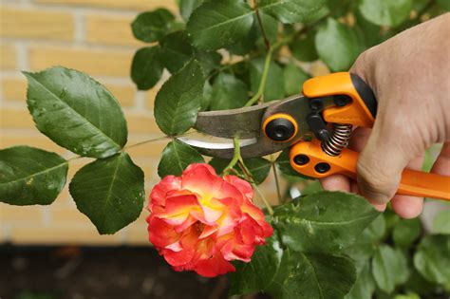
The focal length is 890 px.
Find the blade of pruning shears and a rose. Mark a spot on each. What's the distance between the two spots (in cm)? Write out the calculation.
Blade of pruning shears: at (246, 128), depth ≈ 56.1 cm
Rose: at (205, 221), depth ≈ 47.5 cm
Offset in the image plane ≈ 5.7 cm
Depth offset = 56.1 − 47.5 = 8.6 cm
Distance = √(offset in the image plane² + depth offset²) = √(5.7² + 8.6²) = 10.3 cm
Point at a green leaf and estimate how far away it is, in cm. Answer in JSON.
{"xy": [323, 221], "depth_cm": 51.7}
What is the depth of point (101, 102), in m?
0.53
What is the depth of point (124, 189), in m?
0.53
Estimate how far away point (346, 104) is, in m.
0.53
